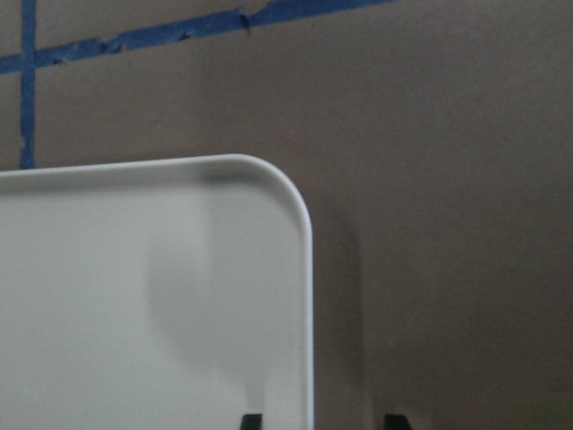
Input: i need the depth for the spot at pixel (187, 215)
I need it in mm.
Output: 190 mm.
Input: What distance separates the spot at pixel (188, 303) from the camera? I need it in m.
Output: 0.188 m.
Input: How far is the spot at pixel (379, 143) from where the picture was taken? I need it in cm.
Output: 16.6 cm.
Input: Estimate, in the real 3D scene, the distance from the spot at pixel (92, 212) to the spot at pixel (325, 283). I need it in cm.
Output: 12.2 cm.
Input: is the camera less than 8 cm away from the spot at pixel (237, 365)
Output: No.
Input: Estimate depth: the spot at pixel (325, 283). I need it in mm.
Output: 170 mm.
